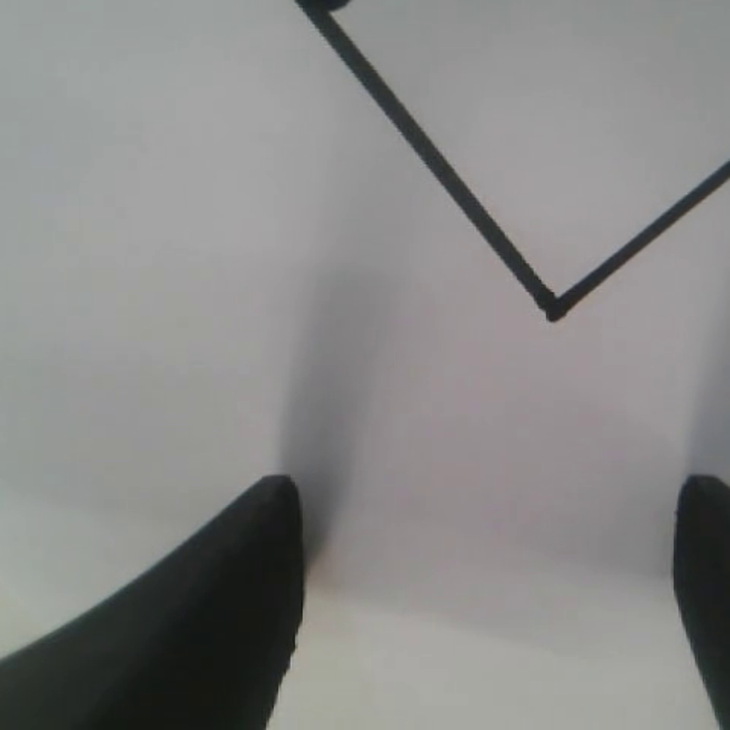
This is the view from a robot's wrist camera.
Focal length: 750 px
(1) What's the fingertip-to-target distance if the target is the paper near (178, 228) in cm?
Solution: 7.3 cm
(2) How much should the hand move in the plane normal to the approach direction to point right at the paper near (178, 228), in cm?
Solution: left: 5.3 cm; up: 4.3 cm
